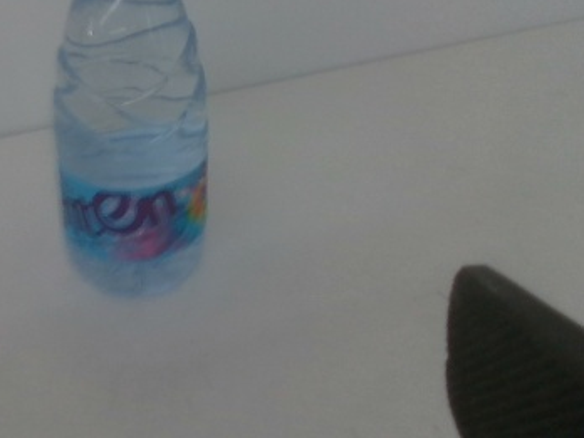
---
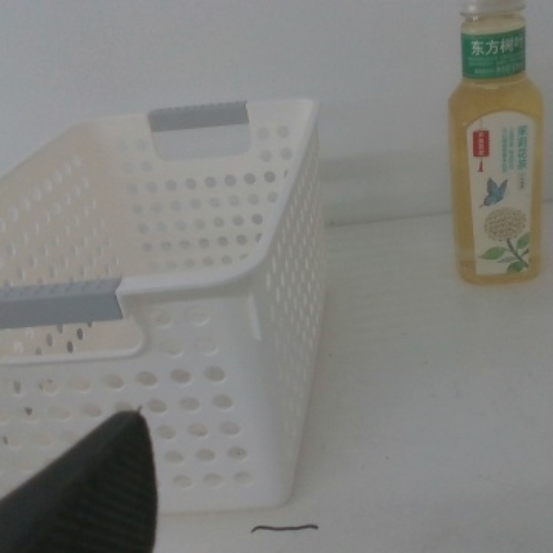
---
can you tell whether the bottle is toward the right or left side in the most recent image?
right
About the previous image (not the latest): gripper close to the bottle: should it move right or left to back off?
right
